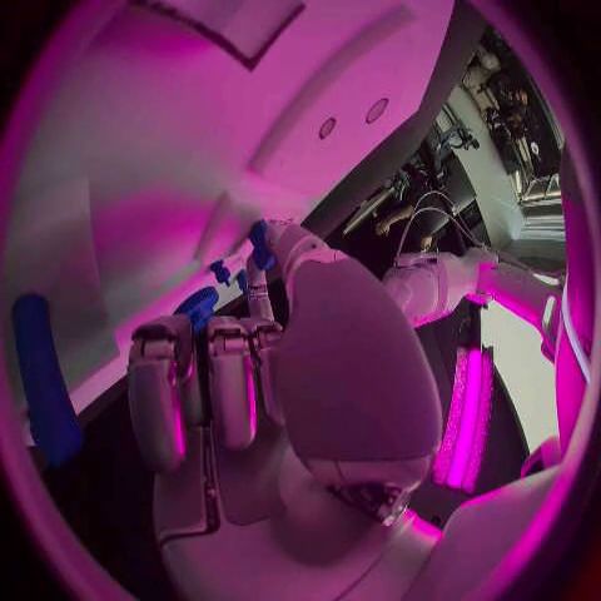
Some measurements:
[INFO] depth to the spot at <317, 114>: 6.6 centimetres
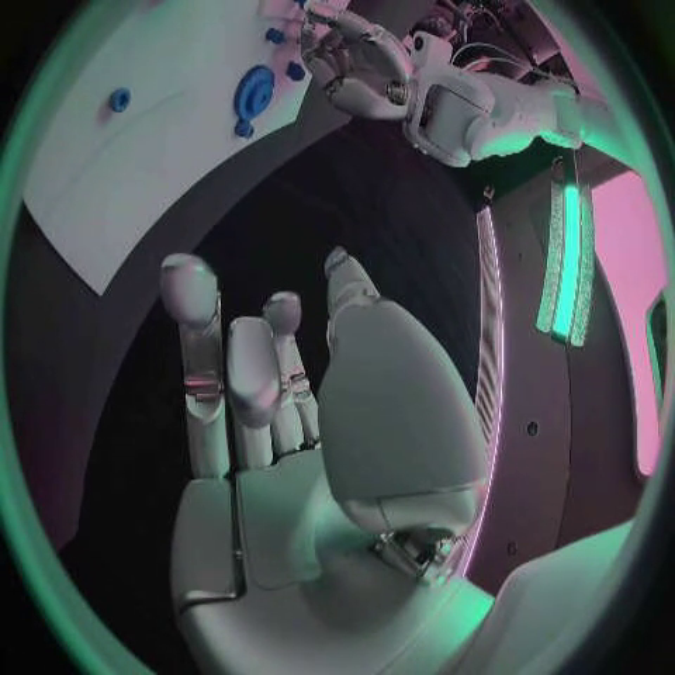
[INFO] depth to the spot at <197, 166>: 15.8 centimetres
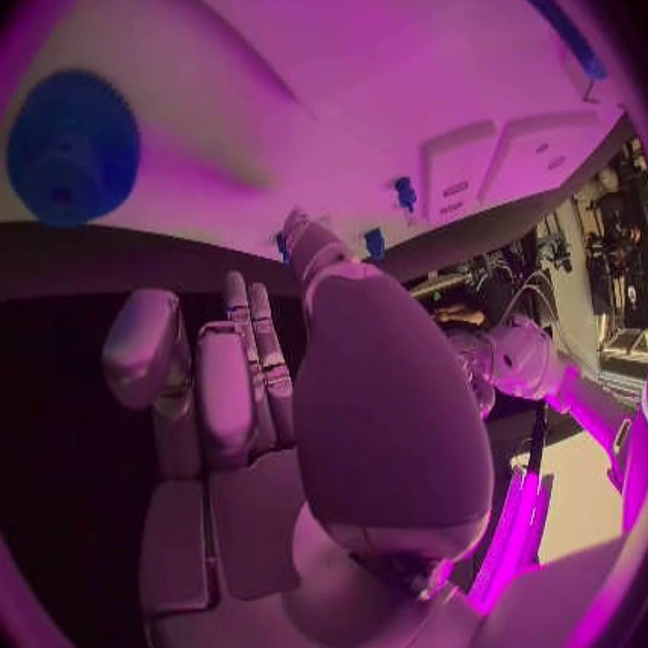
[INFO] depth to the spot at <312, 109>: 7.0 centimetres
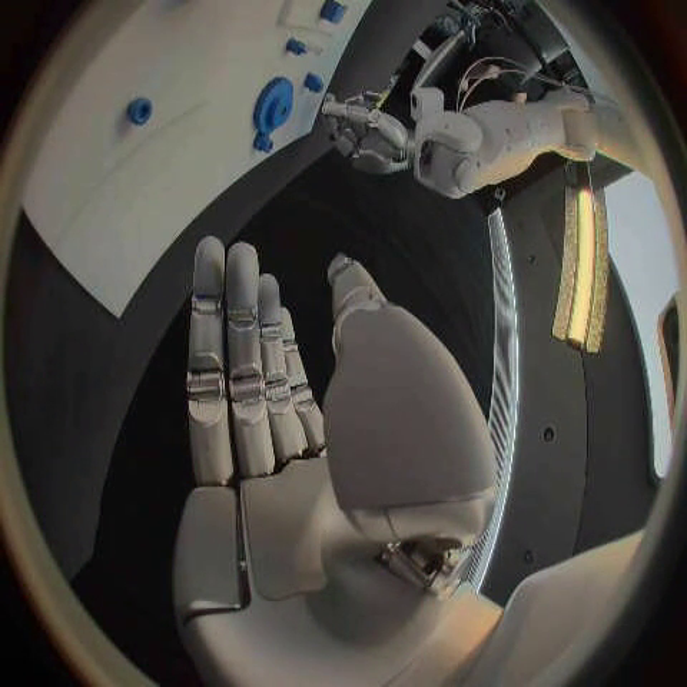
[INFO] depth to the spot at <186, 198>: 14.1 centimetres
